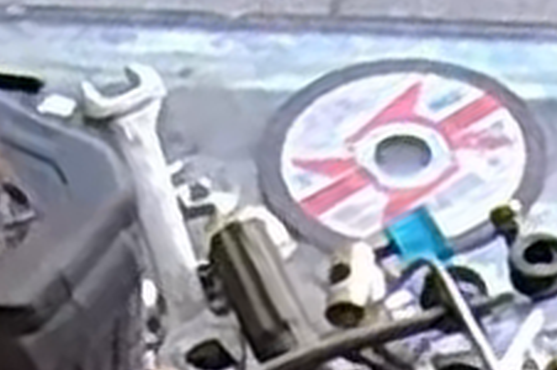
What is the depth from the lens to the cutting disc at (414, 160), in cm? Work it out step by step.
Edge pixels: (257, 155), (546, 155)
Physical size across the view: about 7.9 cm
Size in the image = 546 - 257 = 289 px
Focal length: about 1660 px
Depth = focal length * physical size / size in the image = 1660 * 7.9 / 289 = 45.4 cm
